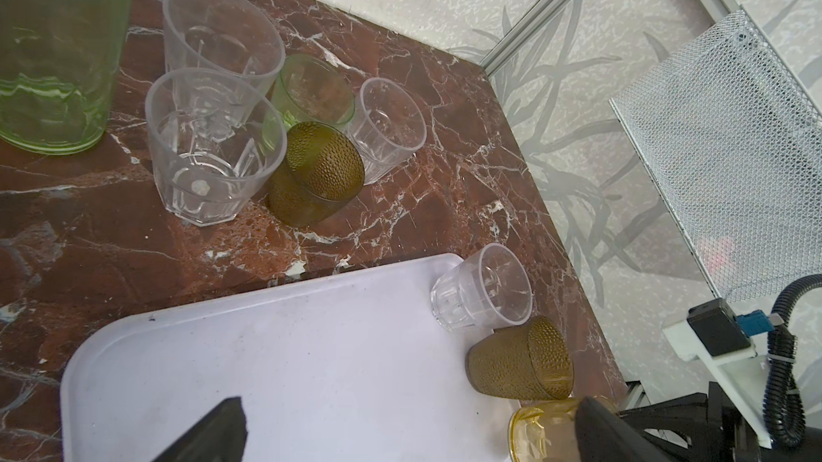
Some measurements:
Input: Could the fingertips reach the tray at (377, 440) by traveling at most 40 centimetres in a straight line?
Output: Yes
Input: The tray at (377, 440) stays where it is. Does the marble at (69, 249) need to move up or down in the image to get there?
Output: Down
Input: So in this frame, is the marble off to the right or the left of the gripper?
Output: Left
